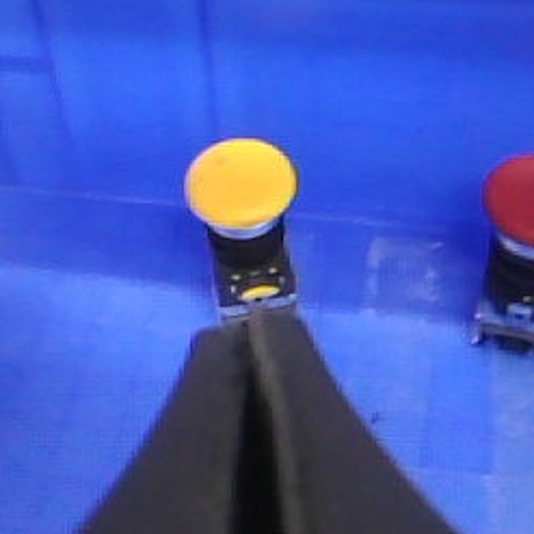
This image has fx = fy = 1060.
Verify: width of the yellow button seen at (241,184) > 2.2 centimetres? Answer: Yes
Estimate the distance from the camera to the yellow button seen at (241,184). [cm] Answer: Approx. 35.3 centimetres
